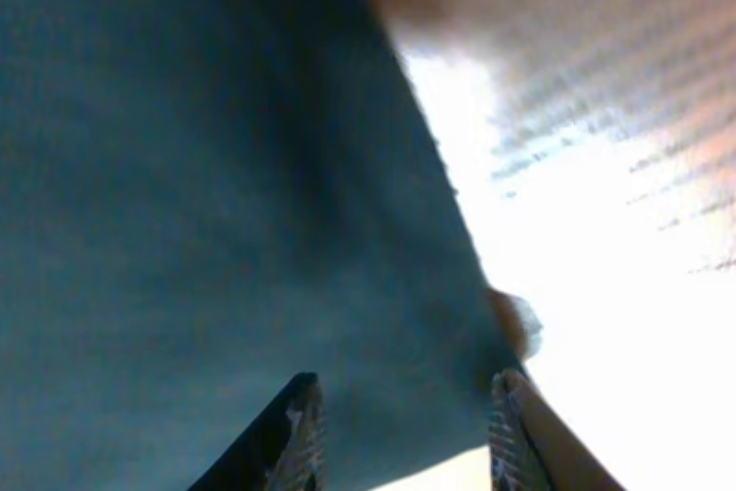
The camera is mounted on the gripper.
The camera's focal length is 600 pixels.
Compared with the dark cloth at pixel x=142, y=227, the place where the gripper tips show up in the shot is lower.
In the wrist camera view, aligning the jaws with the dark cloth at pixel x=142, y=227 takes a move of 5.2 centimeters to the left and 1.7 centimeters up.
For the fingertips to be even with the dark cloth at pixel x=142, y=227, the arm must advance 3.3 centimeters.
